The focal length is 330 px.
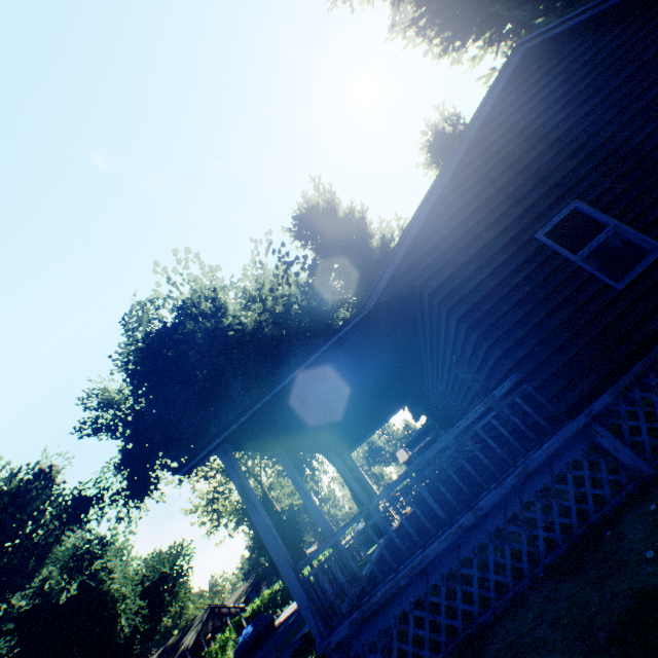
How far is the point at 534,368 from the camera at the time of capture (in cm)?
525

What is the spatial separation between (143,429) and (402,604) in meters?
26.6

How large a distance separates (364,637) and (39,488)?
1291 inches

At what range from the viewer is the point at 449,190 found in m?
6.84

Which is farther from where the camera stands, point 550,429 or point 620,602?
point 550,429

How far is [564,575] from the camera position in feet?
13.3

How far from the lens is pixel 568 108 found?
6.71 meters

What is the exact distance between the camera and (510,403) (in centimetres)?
682

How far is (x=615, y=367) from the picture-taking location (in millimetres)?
4945

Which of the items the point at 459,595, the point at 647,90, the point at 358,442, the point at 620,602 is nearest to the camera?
the point at 620,602

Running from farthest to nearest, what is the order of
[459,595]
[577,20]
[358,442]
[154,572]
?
[154,572] > [358,442] > [577,20] > [459,595]

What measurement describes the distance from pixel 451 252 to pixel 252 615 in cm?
5704

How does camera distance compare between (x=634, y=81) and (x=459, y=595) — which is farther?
(x=634, y=81)

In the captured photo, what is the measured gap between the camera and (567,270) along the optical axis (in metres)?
5.62

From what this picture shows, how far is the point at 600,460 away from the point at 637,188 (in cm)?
471

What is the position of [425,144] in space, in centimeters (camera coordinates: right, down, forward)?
(648, -1245, 2219)

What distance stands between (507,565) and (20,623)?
5595cm

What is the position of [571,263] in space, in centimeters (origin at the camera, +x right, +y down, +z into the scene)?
(415, -112, 564)

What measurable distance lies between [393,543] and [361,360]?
5.35 metres

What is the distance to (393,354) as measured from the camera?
909cm

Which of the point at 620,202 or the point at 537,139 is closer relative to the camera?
the point at 620,202

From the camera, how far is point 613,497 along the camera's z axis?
4.64m

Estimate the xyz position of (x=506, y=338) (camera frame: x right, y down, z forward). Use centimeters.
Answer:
(298, 16, 552)
